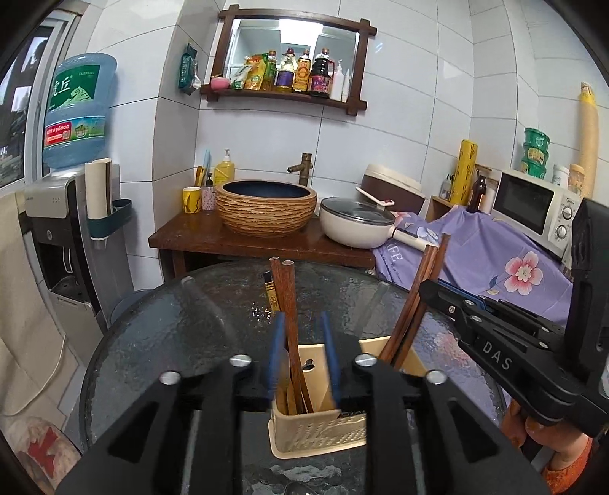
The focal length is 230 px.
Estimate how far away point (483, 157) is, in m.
0.911
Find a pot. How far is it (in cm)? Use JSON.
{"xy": [349, 222], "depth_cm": 74.1}
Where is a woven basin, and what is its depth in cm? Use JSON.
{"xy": [257, 208], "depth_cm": 70.5}
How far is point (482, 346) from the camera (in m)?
0.083
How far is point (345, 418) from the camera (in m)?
0.153
